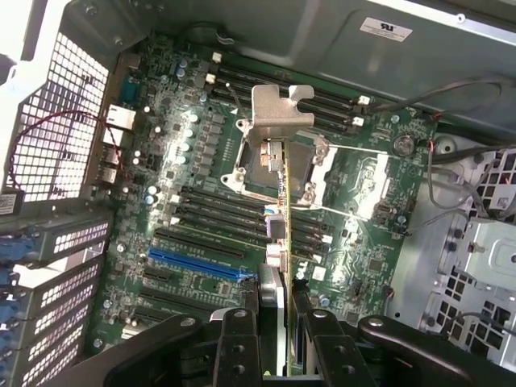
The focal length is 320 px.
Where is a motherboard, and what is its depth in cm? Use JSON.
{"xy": [190, 195], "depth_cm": 30.6}
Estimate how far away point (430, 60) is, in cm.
22.3
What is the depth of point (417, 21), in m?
0.185
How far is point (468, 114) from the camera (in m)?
0.292
